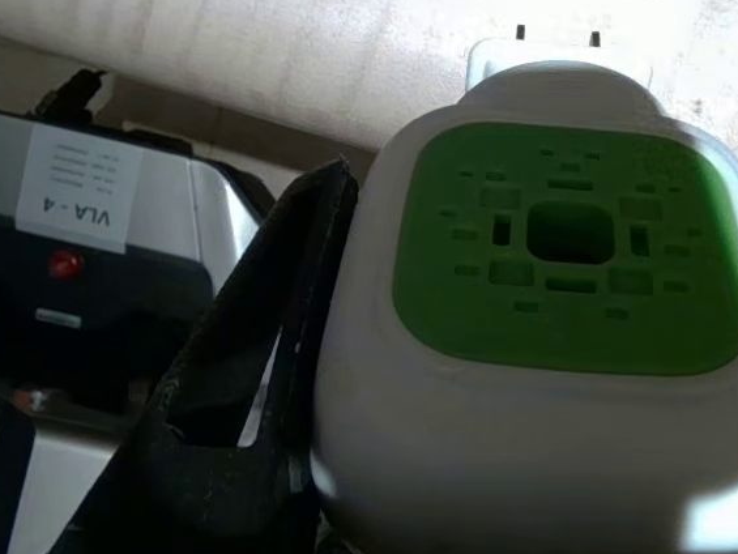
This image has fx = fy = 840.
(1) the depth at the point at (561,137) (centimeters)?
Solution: 10.0
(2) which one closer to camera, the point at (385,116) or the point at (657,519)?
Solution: point at (657,519)
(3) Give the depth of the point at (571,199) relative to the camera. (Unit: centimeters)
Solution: 9.3
